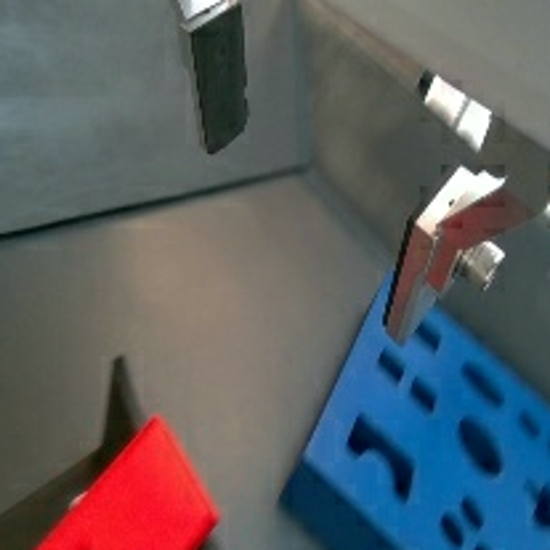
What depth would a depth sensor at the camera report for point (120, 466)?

20.4 cm

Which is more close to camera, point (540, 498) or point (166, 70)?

Point (540, 498)

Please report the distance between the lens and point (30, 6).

35.9 cm

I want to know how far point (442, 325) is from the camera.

42.3 cm

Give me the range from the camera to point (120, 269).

37.0 cm

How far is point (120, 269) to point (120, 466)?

19.2 cm

